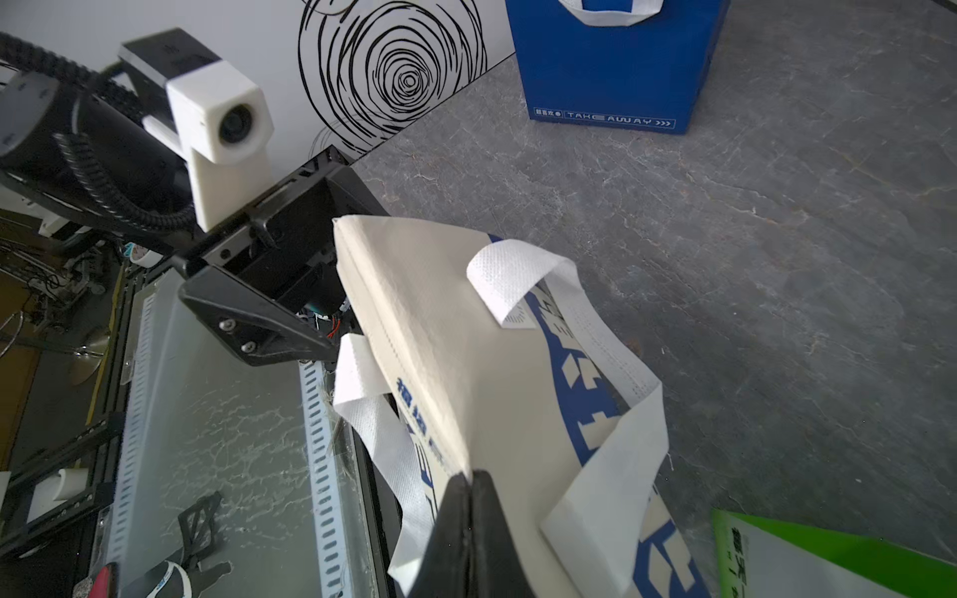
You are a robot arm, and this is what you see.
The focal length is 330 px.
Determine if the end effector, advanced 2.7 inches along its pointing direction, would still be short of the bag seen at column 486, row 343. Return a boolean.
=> false
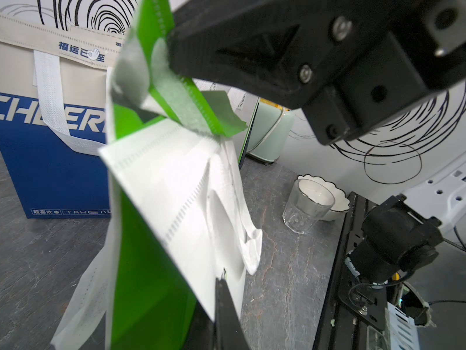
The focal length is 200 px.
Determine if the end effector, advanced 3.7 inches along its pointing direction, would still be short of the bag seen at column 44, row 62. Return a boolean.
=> true
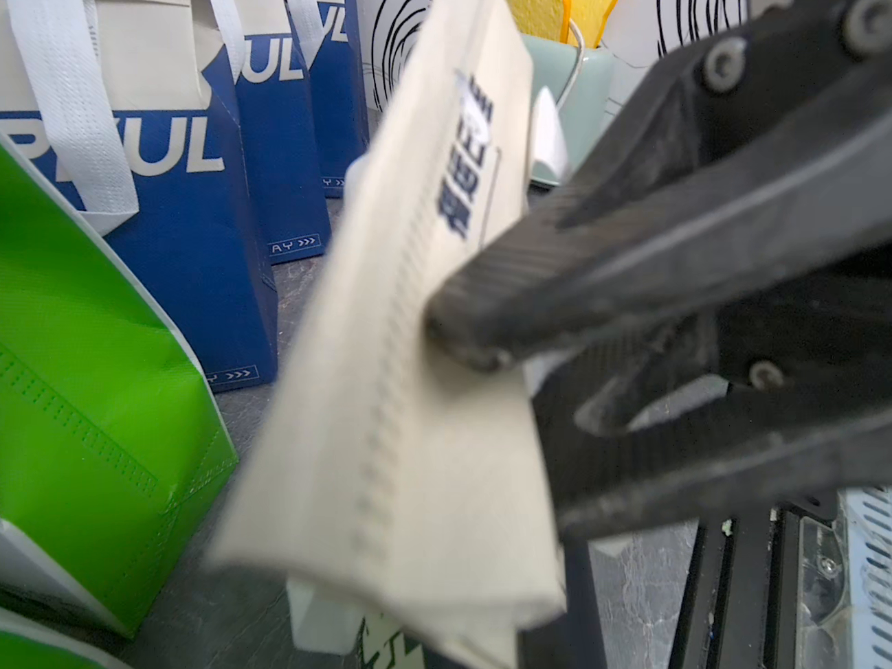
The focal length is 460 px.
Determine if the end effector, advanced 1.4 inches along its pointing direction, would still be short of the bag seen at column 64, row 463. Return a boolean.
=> true
